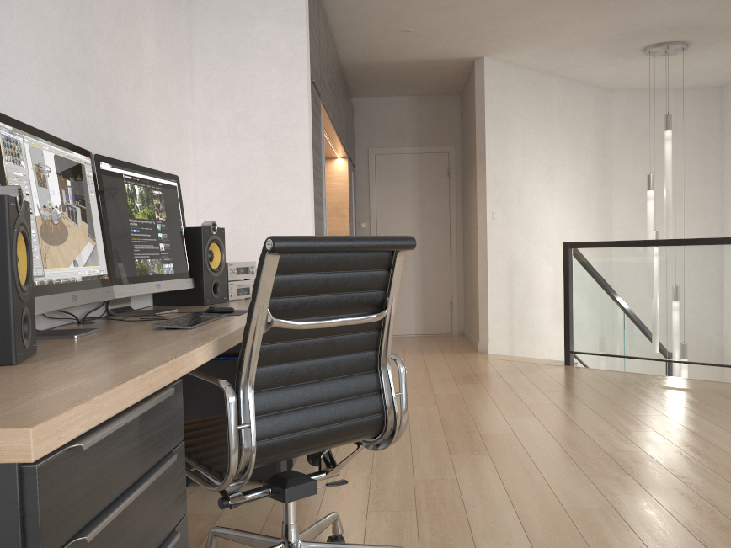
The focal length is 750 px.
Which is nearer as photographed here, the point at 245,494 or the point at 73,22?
the point at 245,494

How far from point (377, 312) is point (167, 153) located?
184 cm

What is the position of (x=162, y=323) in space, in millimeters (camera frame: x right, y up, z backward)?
(-576, -142, -2132)

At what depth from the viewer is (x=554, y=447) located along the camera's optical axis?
139 inches

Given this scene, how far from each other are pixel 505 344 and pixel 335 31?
3.20 meters

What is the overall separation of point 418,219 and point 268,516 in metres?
5.99

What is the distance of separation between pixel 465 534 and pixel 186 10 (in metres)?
2.88

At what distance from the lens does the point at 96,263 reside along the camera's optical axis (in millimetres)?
2234

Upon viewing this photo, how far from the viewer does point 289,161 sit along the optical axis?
3.89 metres

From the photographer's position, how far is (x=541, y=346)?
7.42 meters

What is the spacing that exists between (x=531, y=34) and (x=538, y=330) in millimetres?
2838

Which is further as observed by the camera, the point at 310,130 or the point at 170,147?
the point at 310,130

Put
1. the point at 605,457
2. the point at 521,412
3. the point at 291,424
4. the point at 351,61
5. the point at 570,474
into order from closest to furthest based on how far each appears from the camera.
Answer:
the point at 291,424, the point at 570,474, the point at 605,457, the point at 521,412, the point at 351,61

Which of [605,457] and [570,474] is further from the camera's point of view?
[605,457]

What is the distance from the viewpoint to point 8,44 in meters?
2.06

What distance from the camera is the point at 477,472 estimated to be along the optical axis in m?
3.17

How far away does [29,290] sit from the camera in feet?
5.16

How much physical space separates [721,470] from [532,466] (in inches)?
30.7

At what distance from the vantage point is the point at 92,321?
2.39 m

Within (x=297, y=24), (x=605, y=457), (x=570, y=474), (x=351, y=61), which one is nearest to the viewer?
(x=570, y=474)

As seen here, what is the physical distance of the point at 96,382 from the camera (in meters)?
1.22

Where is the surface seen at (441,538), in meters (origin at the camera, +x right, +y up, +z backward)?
(0.25, -0.88, -2.45)

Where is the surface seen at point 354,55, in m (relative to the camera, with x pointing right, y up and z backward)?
(-0.09, 1.93, -6.63)
